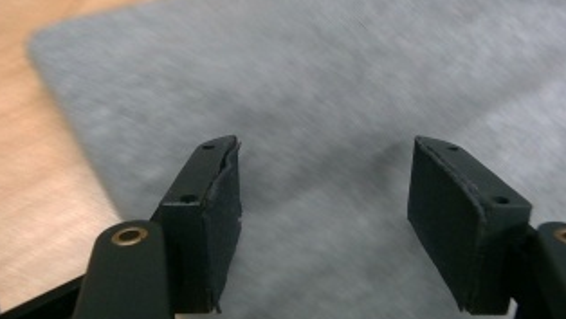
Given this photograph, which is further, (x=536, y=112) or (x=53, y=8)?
(x=53, y=8)

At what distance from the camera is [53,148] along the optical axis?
0.396 ft

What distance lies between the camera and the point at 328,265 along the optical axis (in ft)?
0.30

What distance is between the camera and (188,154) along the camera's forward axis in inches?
4.00

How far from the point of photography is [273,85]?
0.11 meters

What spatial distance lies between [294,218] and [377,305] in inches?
1.07

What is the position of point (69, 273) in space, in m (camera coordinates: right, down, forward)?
(-0.058, 0.031, 0.108)

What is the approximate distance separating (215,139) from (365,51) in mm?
57

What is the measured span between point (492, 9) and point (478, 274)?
105 millimetres

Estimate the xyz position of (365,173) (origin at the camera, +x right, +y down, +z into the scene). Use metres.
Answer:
(0.021, 0.004, 0.102)

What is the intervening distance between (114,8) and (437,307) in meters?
0.14

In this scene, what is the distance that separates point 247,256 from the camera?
0.09 m

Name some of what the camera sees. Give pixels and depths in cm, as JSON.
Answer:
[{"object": "grey fabric", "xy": [356, 63], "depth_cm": 11.9}]

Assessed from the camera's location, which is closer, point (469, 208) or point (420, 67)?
point (469, 208)

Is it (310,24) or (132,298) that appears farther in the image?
(310,24)

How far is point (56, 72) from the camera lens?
0.372ft

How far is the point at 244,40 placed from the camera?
12.3cm

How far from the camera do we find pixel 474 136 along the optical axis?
0.11m
